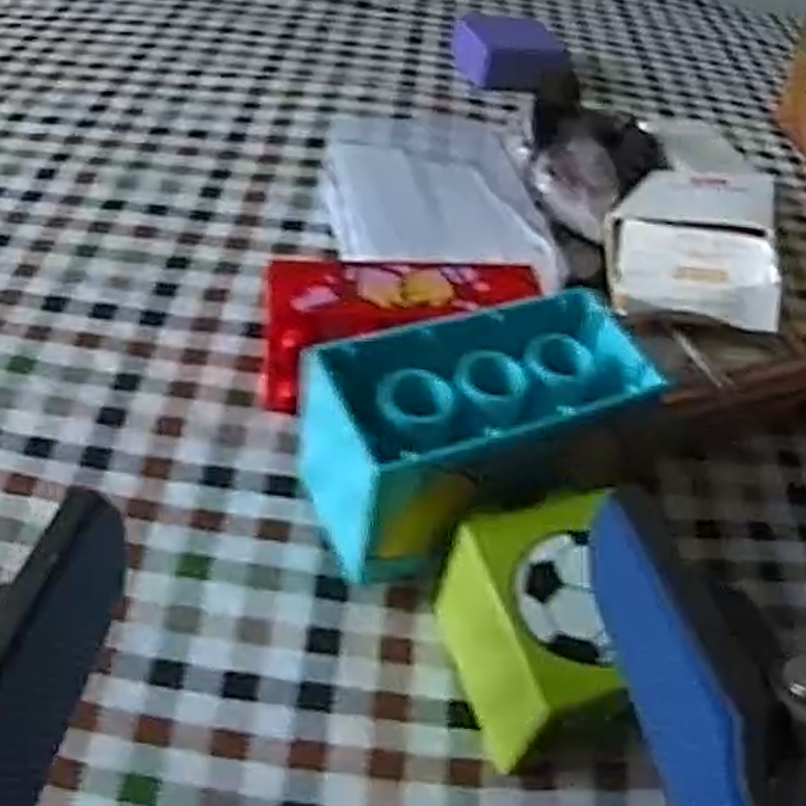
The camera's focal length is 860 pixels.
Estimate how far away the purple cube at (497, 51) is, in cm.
36.6
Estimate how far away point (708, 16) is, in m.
0.477
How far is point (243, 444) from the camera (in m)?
0.197
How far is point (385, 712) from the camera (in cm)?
14.9
